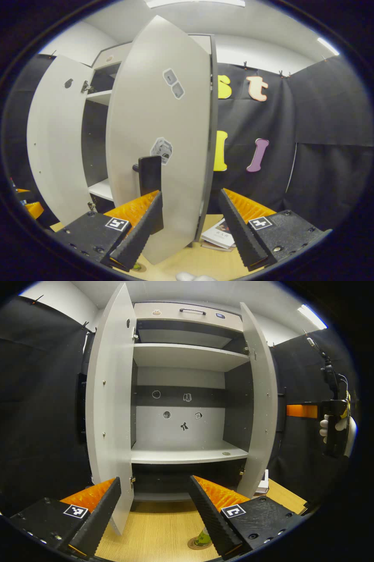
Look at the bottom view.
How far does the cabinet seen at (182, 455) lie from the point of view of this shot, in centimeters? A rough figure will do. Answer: Looks like 52 centimeters.
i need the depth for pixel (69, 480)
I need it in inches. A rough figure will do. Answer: The camera is 26 inches from pixel (69, 480).
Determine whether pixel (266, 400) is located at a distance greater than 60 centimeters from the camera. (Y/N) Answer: N
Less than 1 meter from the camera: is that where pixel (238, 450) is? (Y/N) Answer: Y
